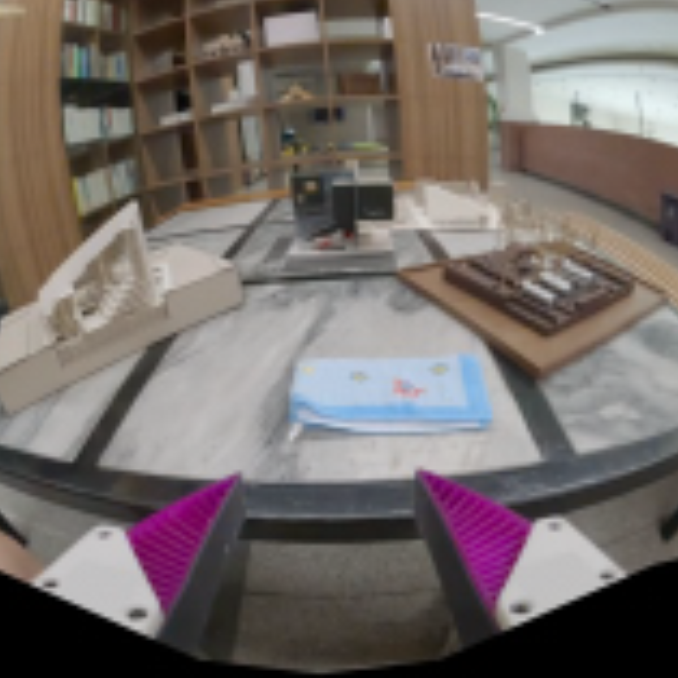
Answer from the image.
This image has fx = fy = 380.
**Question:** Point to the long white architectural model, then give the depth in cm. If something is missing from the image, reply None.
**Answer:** column 105, row 295, 63.3 centimetres

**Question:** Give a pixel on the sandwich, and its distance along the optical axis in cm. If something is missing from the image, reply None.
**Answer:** None

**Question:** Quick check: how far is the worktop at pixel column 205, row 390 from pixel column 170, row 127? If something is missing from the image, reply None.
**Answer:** 307.0 centimetres

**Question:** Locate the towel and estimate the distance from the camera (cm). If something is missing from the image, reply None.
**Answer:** column 395, row 395, 47.3 centimetres

